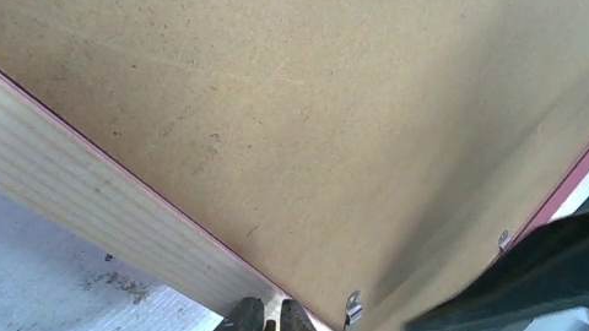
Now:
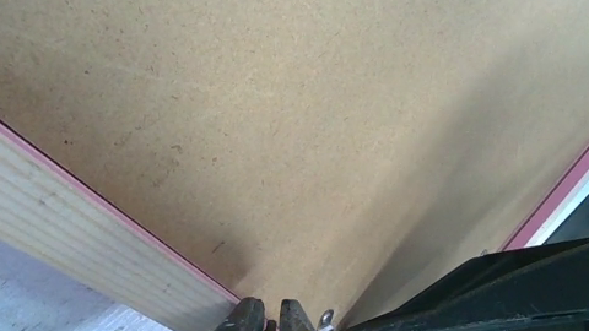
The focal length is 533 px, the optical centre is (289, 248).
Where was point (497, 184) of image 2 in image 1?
[498, 183]
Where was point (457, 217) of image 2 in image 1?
[457, 217]
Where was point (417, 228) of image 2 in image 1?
[417, 228]
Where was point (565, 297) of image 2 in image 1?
moved
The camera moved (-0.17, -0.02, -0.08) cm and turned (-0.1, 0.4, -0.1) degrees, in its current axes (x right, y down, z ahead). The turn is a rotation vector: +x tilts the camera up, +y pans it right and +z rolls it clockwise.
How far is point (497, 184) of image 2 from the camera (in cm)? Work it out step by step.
In image 1: (498, 183)
Lens distortion: small
Without the rotation = (498, 183) rotated by (0.1, -0.4, 0.1) degrees = (494, 183)
Parallax in x = 494 - 497 = -3 px, too small to triangulate
Depth ≈ 25.7 cm
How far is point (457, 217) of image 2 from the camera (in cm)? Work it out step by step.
In image 1: (457, 217)
Lens distortion: small
Without the rotation = (457, 217) rotated by (0.1, -0.4, 0.1) degrees = (453, 216)
Parallax in x = 453 - 457 = -4 px, too small to triangulate
Depth ≈ 24.6 cm
